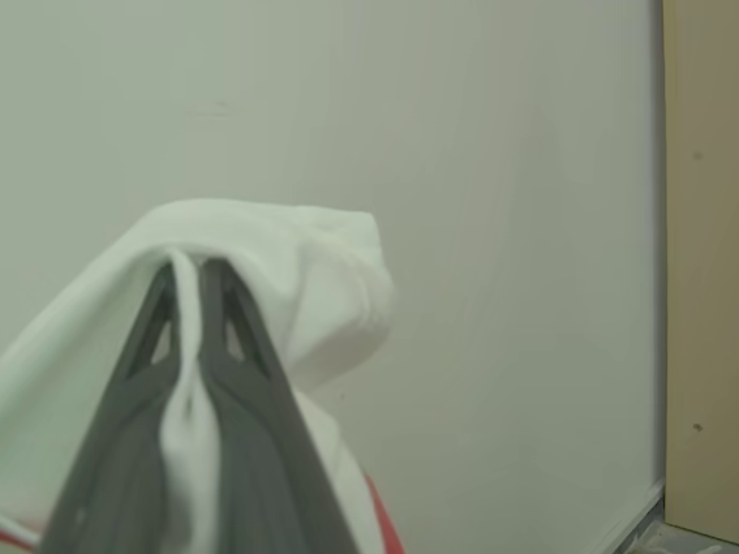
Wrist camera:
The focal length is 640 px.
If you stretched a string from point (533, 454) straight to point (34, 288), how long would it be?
~72.2 cm
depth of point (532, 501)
~93.4 cm
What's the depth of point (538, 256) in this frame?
~82.9 cm
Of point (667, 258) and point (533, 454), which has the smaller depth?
point (533, 454)
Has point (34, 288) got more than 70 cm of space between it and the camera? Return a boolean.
false
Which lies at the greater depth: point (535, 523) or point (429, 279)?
point (535, 523)
